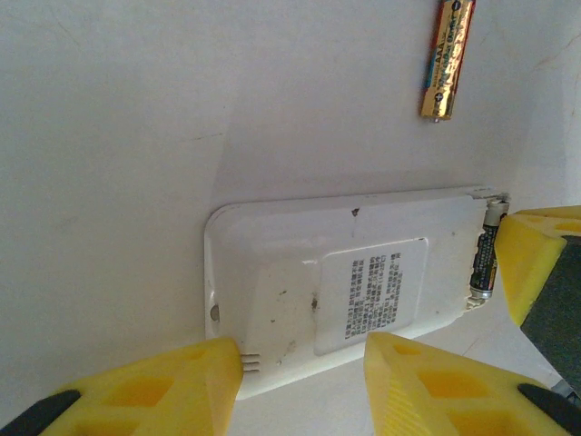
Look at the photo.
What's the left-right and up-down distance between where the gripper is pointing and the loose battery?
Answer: right by 0.048 m, up by 0.068 m
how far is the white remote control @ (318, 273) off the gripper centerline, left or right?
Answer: right by 0.005 m
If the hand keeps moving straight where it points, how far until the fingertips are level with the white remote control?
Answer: 0.007 m
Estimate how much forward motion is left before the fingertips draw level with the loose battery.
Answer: 0.054 m
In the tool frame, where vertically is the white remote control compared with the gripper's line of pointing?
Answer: up by 0.019 m
